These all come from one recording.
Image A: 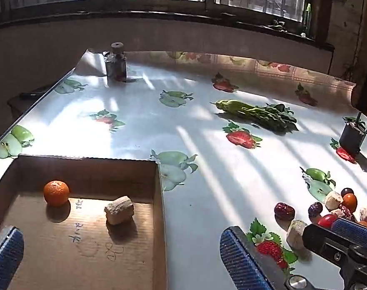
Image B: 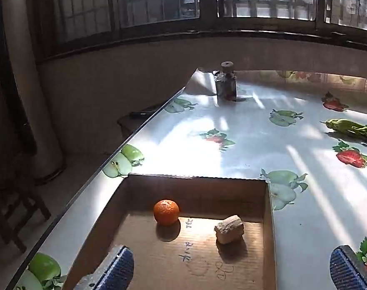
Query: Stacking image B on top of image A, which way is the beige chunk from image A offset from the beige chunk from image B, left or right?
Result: left
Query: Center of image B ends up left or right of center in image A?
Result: left
